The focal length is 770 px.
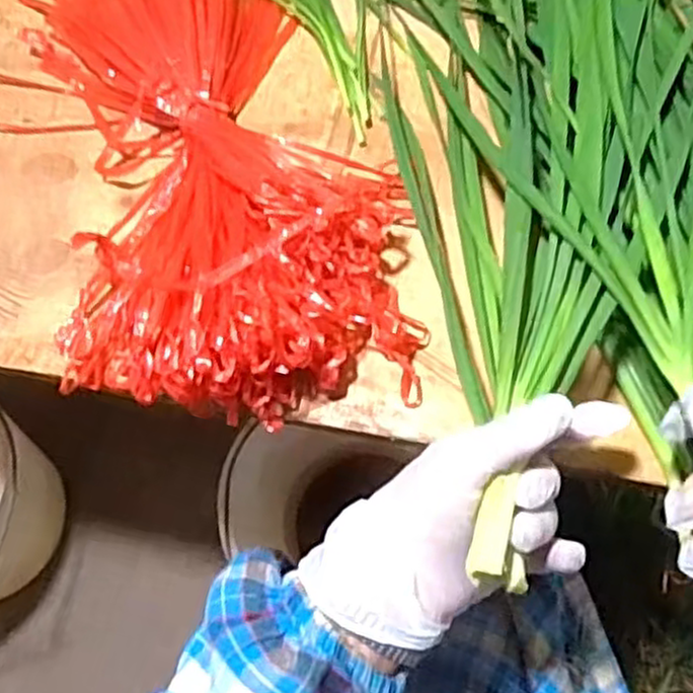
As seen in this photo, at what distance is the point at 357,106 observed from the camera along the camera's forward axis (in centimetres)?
51.5

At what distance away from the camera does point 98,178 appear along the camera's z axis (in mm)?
521

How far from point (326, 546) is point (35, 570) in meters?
0.791

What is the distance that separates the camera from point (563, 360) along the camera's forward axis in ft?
1.204

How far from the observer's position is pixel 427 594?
0.325 m

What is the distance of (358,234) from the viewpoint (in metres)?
0.444

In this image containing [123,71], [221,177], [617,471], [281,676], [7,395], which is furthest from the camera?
[7,395]

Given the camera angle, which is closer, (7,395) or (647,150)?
(647,150)

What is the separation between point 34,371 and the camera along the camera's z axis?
47.1 cm

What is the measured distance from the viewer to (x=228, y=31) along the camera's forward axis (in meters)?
0.531

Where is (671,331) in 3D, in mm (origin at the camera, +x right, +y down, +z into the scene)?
(146, -7, 351)

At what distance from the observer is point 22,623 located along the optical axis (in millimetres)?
993

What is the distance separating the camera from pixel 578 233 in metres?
0.400

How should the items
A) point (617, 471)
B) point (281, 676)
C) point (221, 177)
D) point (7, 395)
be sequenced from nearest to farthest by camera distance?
point (281, 676), point (617, 471), point (221, 177), point (7, 395)

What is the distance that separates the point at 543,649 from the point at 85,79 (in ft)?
1.637

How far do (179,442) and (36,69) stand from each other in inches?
22.61

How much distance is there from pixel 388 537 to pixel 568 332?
0.133 meters

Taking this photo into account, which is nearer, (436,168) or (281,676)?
(281,676)

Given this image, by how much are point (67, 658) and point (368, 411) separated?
0.766 meters

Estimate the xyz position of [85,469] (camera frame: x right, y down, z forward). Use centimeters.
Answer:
(-34.4, 16.2, 100.5)

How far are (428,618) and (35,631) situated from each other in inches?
32.94

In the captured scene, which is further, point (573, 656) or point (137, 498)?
point (137, 498)

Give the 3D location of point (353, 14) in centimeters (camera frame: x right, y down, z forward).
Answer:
(0.4, -23.4, 54.5)
